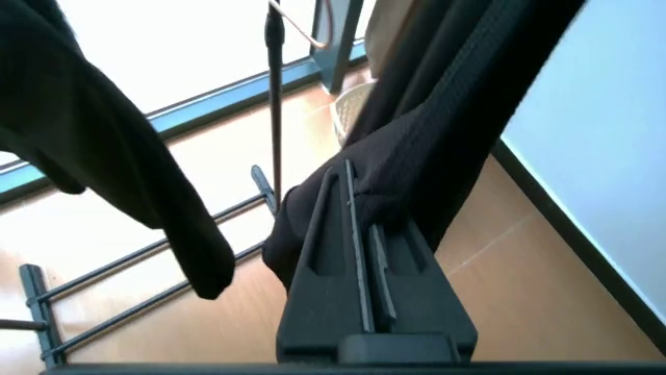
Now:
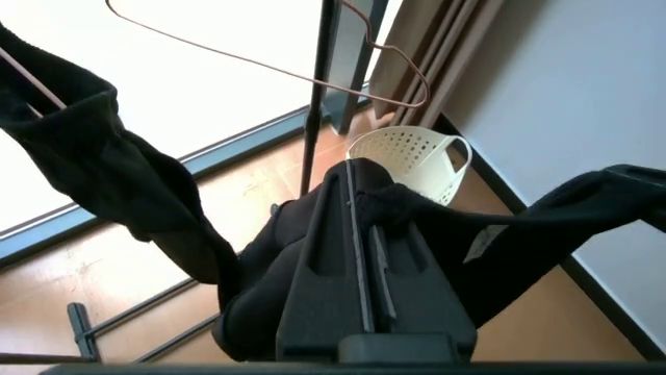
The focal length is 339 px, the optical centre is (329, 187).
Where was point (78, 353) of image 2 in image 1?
[30, 318]
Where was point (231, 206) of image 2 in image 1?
[208, 166]
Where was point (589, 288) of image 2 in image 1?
[596, 263]
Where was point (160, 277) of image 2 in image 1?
[126, 241]
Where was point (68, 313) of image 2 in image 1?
[20, 274]
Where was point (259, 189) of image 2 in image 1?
[242, 148]
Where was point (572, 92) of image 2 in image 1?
[593, 41]
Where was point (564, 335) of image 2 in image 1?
[566, 313]
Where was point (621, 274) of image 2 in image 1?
[633, 248]
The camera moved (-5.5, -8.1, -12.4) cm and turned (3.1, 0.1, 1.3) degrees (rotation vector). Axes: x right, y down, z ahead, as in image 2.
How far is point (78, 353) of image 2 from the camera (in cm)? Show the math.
Match in image 1: (30, 318)
Lens distortion: small
Without the rotation = (30, 318) rotated by (-3.1, -0.1, -1.3) degrees = (25, 347)
Shift in x = 25 − 78 = -53 px
Pixels from centre = 25 − 329 = -304 px
Depth = (focal length × move right − pixels from centre × move ahead) ÷ shift = (339 × (-5.5) − (-304) × (-12.4)) ÷ (-53) = (-1864.5 − 3769.6) ÷ (-53) = -5634.1 ÷ (-53) = 106.3 cm
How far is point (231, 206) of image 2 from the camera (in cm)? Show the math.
Match in image 1: (208, 166)
Lens distortion: small
Without the rotation = (208, 166) rotated by (-3.1, -0.1, -1.3) degrees = (207, 187)
Shift in x = 207 − 231 = -24 px
Pixels from centre = 207 − 329 = -122 px
Depth = (focal length × move right − pixels from centre × move ahead) ÷ shift = (339 × (-5.5) − (-122) × (-12.4)) ÷ (-24) = (-1864.5 − 1512.8) ÷ (-24) = -3377.3 ÷ (-24) = 140.7 cm
